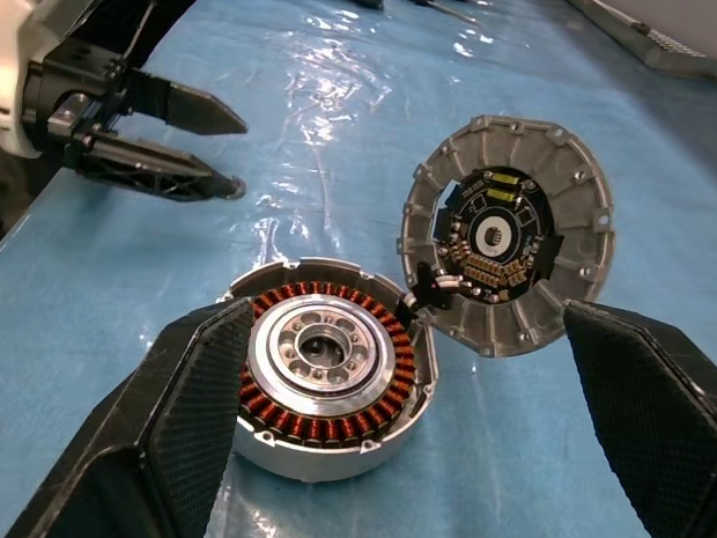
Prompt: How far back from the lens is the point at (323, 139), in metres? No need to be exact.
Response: It's 0.37 m away.

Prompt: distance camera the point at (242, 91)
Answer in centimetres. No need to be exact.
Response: Somewhere near 40 cm.

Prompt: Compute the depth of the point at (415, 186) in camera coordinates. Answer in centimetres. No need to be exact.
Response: I'd estimate 21 cm.

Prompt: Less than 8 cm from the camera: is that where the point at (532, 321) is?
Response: No

